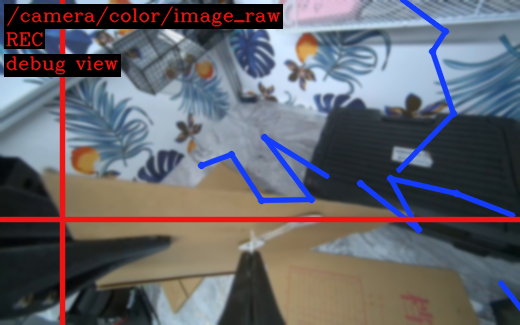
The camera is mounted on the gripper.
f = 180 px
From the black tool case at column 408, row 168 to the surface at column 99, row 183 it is 50.2 cm.
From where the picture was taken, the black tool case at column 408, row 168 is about 38.5 cm away.
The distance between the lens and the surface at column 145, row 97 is 63.2 cm.
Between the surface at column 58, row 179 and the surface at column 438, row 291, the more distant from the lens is the surface at column 438, row 291.
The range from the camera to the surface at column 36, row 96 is 43.2 cm.
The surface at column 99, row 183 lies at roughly 6.7 cm from the camera.
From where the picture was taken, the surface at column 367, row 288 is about 34.7 cm away.
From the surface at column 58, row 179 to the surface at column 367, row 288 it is 46.2 cm.
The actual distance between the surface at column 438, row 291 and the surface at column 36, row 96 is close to 91.9 cm.
